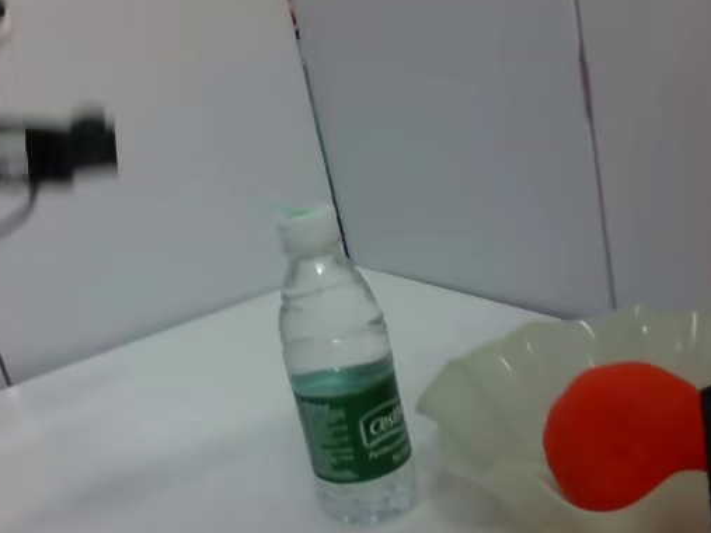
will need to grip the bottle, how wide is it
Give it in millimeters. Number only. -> 57
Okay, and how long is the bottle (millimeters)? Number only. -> 182
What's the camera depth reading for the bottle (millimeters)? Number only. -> 452
